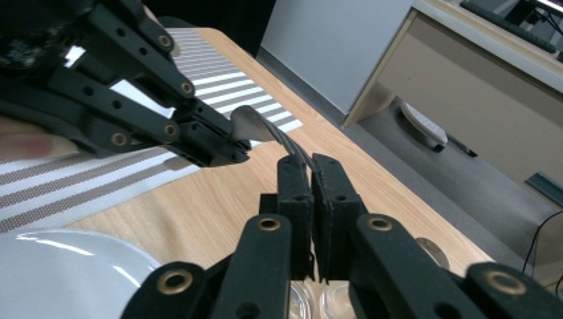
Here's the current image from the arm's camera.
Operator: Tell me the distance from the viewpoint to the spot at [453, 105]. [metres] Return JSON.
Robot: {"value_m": 1.264}
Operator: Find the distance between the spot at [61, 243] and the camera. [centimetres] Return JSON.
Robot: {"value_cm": 20.2}
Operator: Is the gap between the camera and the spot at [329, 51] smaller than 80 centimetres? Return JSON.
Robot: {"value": false}
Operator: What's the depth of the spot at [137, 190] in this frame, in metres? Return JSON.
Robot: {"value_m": 0.274}
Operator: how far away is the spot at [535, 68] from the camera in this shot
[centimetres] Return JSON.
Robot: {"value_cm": 102.0}
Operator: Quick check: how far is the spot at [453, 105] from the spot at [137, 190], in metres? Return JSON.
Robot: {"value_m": 1.363}
